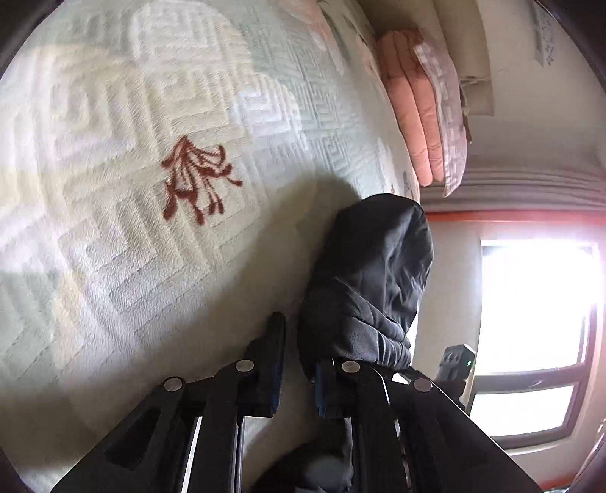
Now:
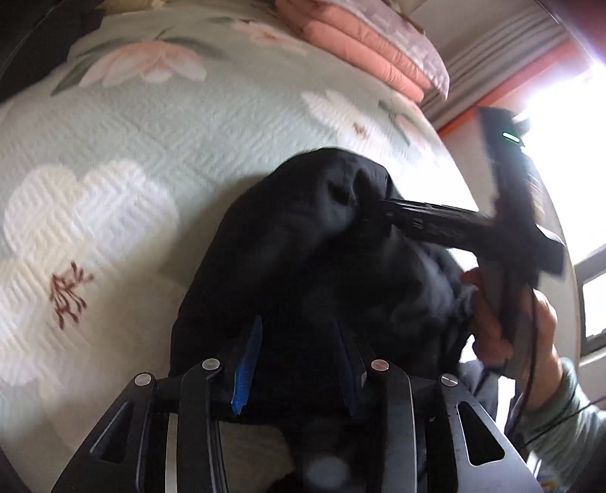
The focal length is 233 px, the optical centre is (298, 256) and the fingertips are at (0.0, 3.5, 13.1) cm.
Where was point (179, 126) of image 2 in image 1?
[326, 104]
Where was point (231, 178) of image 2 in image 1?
[343, 181]
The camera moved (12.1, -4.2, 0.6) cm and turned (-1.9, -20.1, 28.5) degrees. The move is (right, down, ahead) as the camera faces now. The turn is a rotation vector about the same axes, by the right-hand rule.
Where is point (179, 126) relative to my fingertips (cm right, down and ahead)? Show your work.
Same point in image 1: (326, 104)
Lens distortion: too large to triangulate
Depth by eye ≈ 16.5 cm
Right of the camera ≈ -10.6 cm
Down from the camera ≈ -11.7 cm
Offset = (right, down, depth) − fingertips = (-10.6, -11.7, 16.5) − (0.0, 3.5, 13.1) = (-10.6, -15.2, 3.4) cm
Is that point where the fingertips would close? no
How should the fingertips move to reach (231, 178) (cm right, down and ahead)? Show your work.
Same point in image 1: (343, 181)
Lens distortion: small
Corrected for the turn = (343, 181) rotated by (1.9, 20.1, -28.5) degrees = (384, 129)
Shift in x = 384 − 231 = 153 px
Pixels from centre = 384 − 298 = 86 px
Depth = (focal length × move right − pixels from centre × move ahead) / shift = (233 × 12.1 − 86 × 0.6) / 153 = (2819.3 − 51.6) / 153 = 2767.7 / 153 = 18.1 cm
Right of the camera ≈ -5.5 cm
Down from the camera ≈ -6.5 cm
Offset = (right, down, depth) − fingertips = (-5.5, -6.5, 18.1) − (0.0, 3.5, 13.1) = (-5.5, -10.0, 5.0) cm
Is that point where the fingertips would close? no
